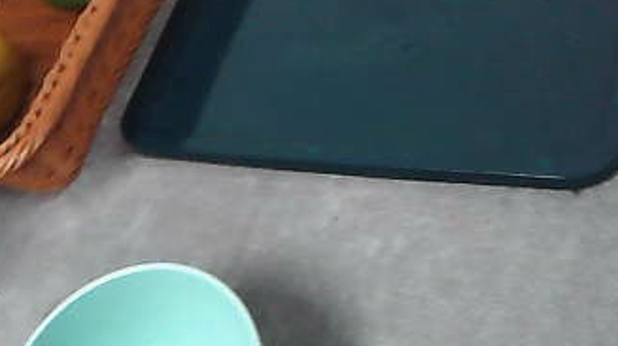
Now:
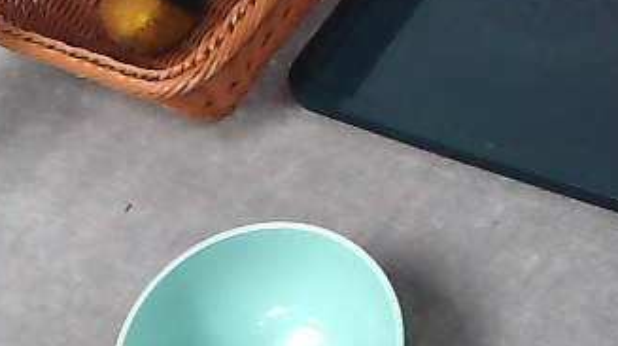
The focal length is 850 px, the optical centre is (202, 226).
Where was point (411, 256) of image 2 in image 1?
[267, 270]
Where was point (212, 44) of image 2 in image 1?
[33, 116]
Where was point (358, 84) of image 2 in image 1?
[192, 123]
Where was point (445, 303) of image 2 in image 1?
[306, 306]
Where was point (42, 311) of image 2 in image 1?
out of view
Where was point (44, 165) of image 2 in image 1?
out of view
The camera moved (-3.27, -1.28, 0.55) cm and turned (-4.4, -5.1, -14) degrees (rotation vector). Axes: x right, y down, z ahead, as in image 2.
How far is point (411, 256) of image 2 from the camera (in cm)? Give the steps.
In image 1: (267, 270)
Lens distortion: small
Corrected for the turn = (267, 270) rotated by (4.4, 5.1, 14) degrees = (338, 229)
Disparity in x = 338 - 411 = -73 px
Pixels from centre = 338 - 202 = 136 px
Depth = (focal length * move right - pixels from centre * move ahead) / disparity = (850 * (-3.27) - 136 * 0.55) / (-73) = (-2779.5 - 74.8) / (-73) = -2854.3 / (-73) = 39.1 cm
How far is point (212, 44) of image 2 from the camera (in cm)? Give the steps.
In image 1: (33, 116)
Lens distortion: small
Corrected for the turn = (33, 116) rotated by (4.4, 5.1, 14) degrees = (147, 22)
Disparity in x = 147 - 212 = -65 px
Pixels from centre = 147 - 202 = -55 px
Depth = (focal length * move right - pixels from centre * move ahead) / disparity = (850 * (-3.27) - (-55) * 0.55) / (-65) = (-2779.5 - (-30.25)) / (-65) = -2749.25 / (-65) = 42.3 cm
